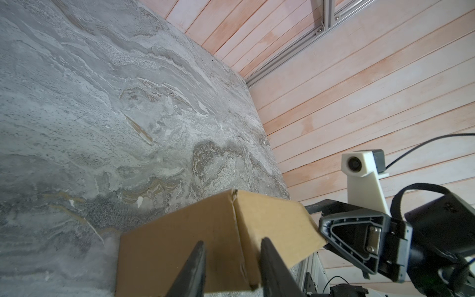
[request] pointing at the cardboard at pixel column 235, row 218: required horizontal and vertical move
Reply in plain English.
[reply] The alignment correction needed for the cardboard at pixel column 235, row 218 in the gripper's frame is 0.1 cm right and 1.1 cm up.
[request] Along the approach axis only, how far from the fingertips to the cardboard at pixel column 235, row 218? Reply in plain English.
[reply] In the pointing direction, the distance still to close between the jaws and the cardboard at pixel column 235, row 218 is 0.9 cm.
